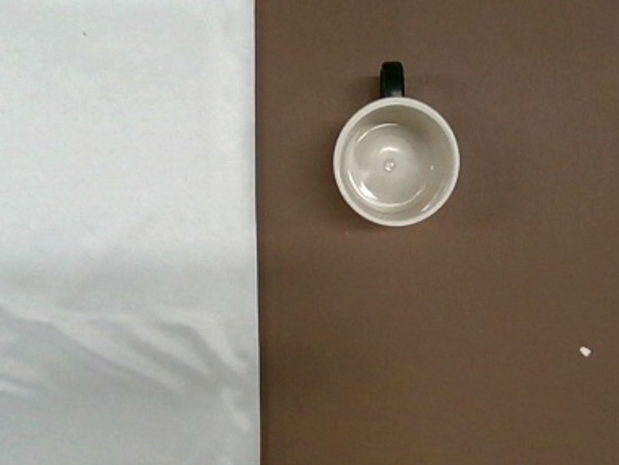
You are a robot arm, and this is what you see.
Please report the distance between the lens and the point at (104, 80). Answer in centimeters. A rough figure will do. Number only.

57

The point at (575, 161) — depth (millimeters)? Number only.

546

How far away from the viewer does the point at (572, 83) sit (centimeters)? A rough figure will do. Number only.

54

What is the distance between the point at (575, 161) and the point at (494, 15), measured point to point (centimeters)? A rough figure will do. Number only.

14

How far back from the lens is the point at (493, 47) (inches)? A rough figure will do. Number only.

21

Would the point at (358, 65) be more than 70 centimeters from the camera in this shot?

no

